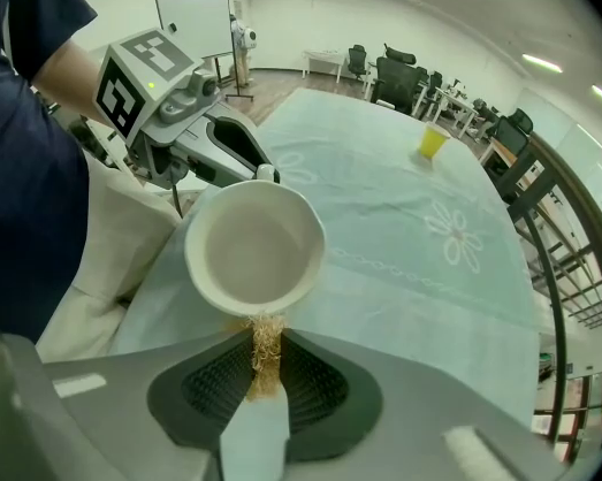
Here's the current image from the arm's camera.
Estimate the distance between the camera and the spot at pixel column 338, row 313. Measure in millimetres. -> 190 mm
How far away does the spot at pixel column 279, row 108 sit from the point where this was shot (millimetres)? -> 460 mm
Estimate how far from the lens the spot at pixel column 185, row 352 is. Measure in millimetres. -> 57 mm
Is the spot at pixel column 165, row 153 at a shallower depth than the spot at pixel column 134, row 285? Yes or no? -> yes
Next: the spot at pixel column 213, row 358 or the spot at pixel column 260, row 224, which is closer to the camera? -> the spot at pixel column 213, row 358
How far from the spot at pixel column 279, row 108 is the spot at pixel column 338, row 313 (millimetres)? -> 561 mm
